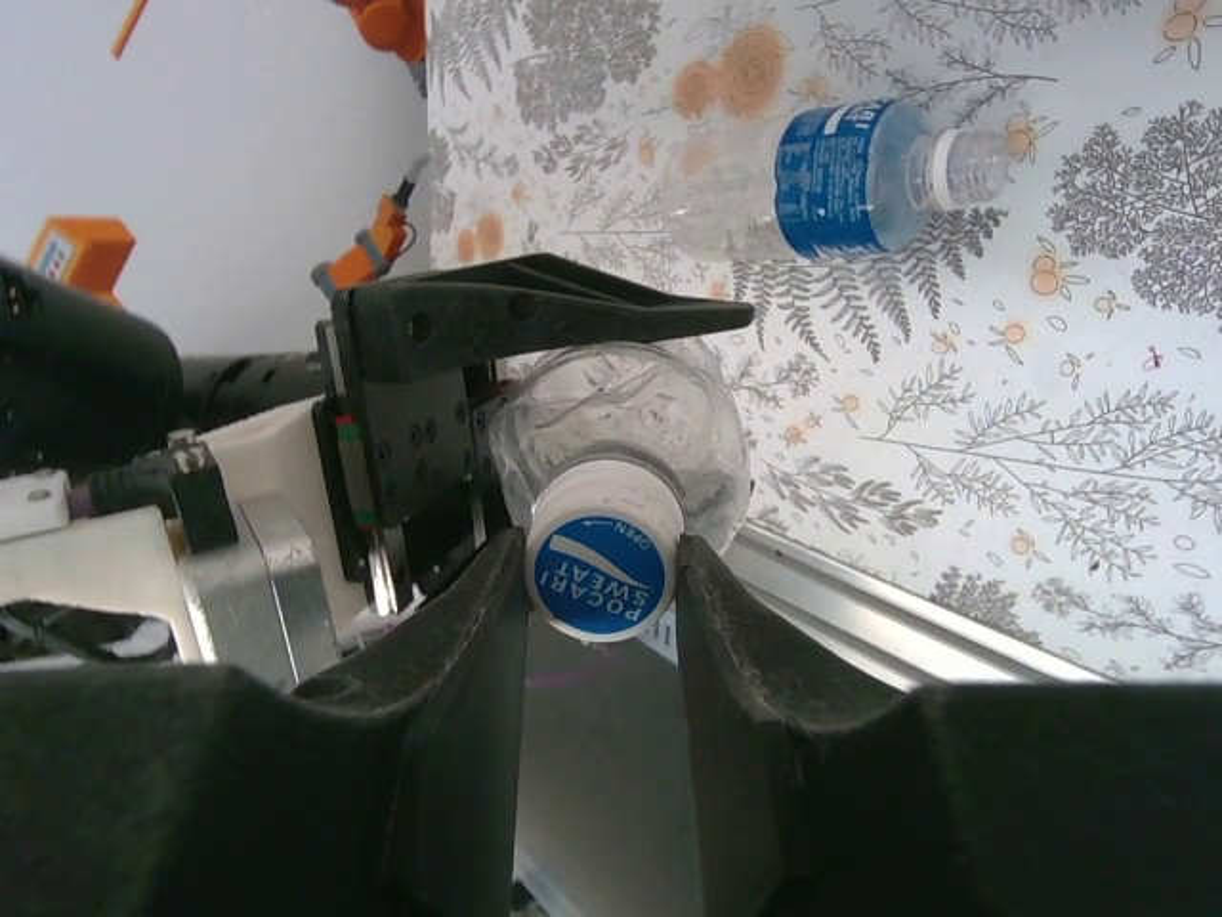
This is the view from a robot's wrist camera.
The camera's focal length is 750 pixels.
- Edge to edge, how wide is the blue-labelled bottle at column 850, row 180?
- 6.3 cm
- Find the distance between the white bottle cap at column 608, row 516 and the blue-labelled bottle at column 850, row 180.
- 23.8 cm
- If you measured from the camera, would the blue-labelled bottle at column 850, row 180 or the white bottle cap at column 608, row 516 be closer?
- the white bottle cap
